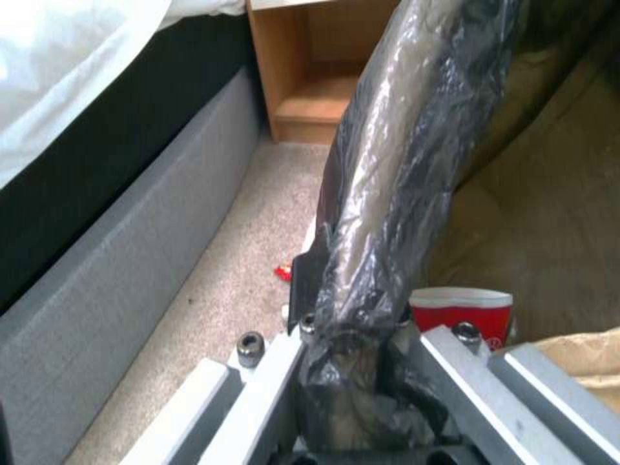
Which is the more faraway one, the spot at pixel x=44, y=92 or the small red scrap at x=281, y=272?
The small red scrap at x=281, y=272
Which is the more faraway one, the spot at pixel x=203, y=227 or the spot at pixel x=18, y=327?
The spot at pixel x=203, y=227
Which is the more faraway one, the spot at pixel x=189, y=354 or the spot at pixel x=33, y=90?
The spot at pixel x=189, y=354
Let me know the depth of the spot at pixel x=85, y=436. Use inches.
21.1 in
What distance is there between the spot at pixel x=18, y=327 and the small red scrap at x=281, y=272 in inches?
16.4 in
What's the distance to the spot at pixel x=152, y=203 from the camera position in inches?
23.5 in
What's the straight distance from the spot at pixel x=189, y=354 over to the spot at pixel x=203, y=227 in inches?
9.2 in
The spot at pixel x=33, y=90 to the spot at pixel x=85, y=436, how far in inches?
16.6 in
